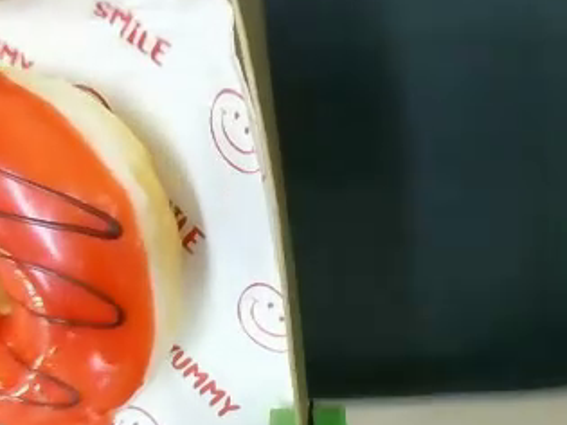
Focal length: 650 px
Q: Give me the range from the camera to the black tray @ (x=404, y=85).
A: It's about 8.7 inches away.
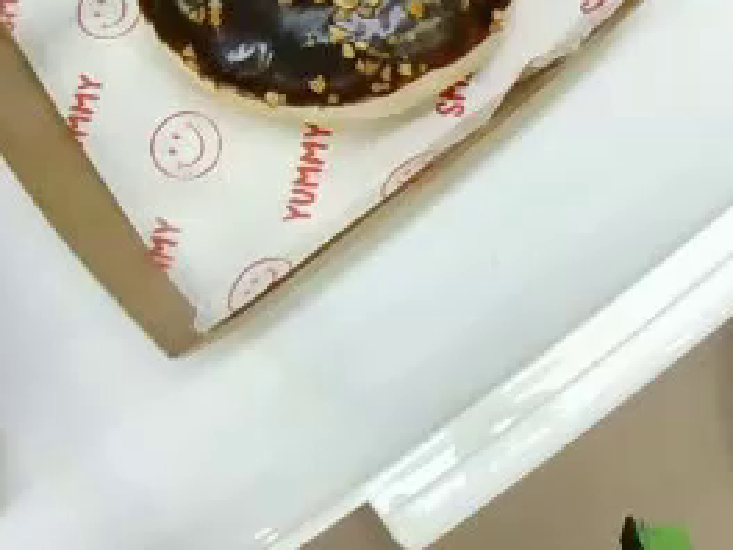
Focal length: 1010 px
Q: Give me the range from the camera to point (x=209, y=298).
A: It's about 9.5 inches away.
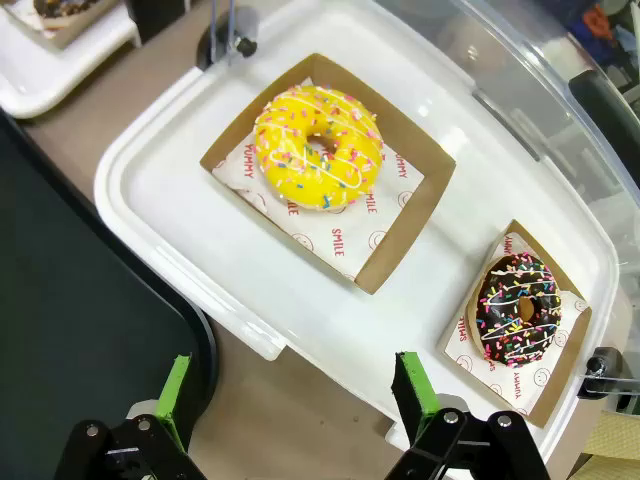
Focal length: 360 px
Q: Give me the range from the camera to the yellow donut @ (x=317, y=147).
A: It's about 9.5 inches away.
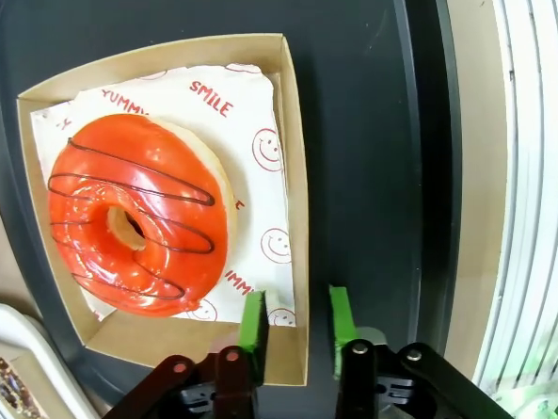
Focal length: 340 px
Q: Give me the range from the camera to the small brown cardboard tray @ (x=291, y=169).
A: It's about 5.3 inches away.
